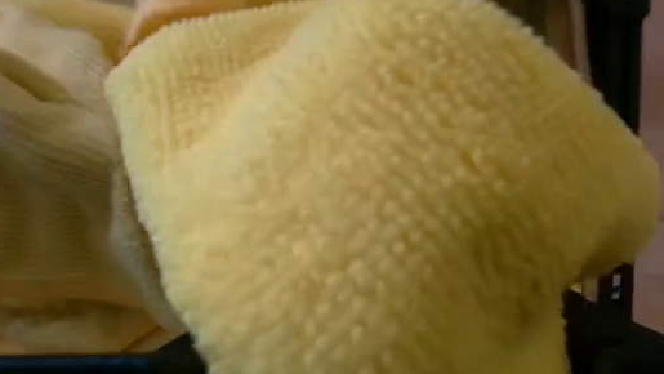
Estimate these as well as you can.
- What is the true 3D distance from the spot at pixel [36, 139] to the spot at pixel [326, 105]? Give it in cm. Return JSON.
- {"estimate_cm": 7.3}
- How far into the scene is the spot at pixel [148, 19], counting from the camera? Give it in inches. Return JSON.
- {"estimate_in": 4.1}
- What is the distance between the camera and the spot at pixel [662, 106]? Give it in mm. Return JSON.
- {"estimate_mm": 239}
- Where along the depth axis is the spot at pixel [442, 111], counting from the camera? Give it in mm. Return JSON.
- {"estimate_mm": 62}
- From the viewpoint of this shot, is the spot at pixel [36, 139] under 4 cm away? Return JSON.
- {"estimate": false}
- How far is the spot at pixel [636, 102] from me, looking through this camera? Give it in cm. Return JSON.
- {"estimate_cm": 22.5}
